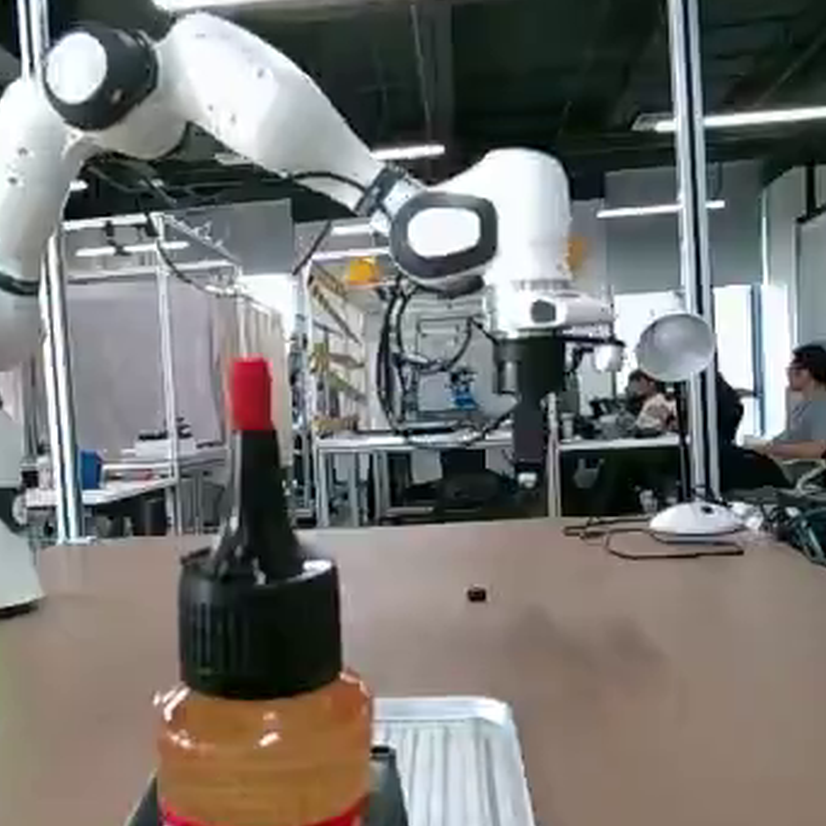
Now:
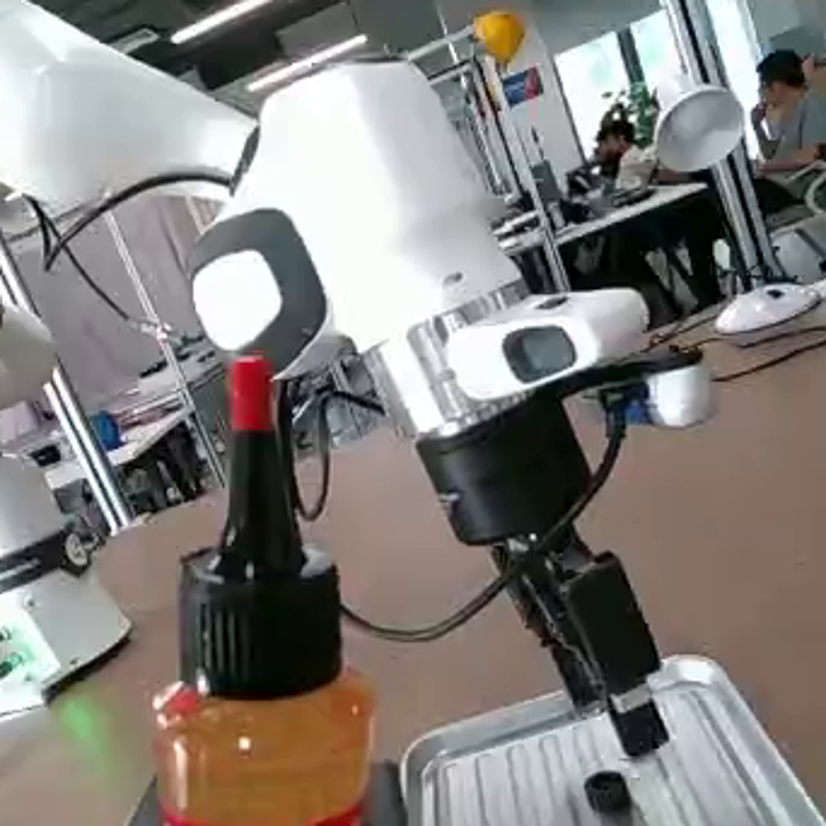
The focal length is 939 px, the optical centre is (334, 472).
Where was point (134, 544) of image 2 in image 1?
[74, 555]
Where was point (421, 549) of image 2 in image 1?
hidden
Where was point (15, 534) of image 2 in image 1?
out of view
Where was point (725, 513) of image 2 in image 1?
[579, 635]
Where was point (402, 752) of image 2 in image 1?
hidden
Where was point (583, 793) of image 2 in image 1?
hidden
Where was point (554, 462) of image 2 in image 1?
moved
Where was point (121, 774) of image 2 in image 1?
out of view
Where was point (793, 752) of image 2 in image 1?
[536, 772]
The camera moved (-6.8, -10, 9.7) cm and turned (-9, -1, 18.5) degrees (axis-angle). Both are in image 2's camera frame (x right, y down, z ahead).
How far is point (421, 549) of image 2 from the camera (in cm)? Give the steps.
Match in image 1: hidden, so can't triangulate
Estimated depth ≈ 97.0 cm
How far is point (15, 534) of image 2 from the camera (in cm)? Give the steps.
Match in image 1: out of view, so can't triangulate
Estimated depth ≈ 97.5 cm
